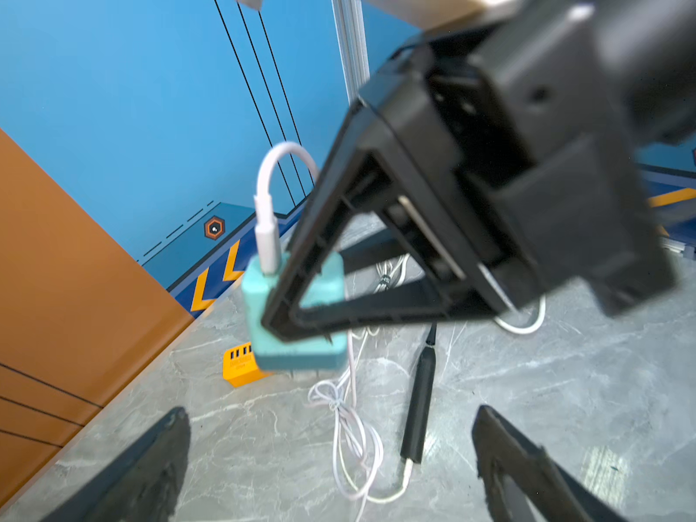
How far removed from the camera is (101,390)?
1.619ft

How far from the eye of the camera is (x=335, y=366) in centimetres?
13.1

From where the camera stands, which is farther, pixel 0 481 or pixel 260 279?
pixel 0 481

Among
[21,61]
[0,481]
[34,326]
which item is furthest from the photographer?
[0,481]

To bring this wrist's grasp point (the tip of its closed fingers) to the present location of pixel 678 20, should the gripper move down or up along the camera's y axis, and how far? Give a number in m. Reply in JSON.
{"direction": "up", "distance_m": 0.092}

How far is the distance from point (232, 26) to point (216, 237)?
1.115 feet

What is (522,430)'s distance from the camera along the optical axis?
1.195 feet

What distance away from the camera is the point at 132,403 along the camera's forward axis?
1.571 feet

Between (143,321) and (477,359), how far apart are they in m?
0.56

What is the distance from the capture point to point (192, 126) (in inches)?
18.39

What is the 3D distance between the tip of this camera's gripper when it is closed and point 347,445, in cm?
34.0

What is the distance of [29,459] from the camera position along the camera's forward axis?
1.449ft

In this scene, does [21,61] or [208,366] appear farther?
[208,366]

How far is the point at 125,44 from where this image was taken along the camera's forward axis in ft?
1.21

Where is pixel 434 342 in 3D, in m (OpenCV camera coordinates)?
(0.125, 0.111, 0.437)

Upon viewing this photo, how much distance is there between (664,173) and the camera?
48.5cm

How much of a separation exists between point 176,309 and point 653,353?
736mm

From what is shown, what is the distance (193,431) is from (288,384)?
15.3cm

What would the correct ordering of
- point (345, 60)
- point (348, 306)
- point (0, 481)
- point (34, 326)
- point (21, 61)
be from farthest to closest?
point (345, 60) → point (0, 481) → point (34, 326) → point (21, 61) → point (348, 306)

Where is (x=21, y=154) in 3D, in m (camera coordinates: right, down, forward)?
(-0.390, -0.119, 0.326)

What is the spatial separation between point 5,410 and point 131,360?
15.7 centimetres

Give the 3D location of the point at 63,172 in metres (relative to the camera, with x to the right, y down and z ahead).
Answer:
(-0.373, -0.109, 0.361)

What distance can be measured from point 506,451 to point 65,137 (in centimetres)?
52.6

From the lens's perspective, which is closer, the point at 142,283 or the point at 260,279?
the point at 260,279

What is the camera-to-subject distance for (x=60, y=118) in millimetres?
344

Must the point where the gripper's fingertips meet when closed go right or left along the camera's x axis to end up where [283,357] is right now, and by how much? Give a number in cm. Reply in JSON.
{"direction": "left", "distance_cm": 2.3}

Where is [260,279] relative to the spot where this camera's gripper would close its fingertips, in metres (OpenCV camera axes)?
(-0.029, -0.042, 0.016)
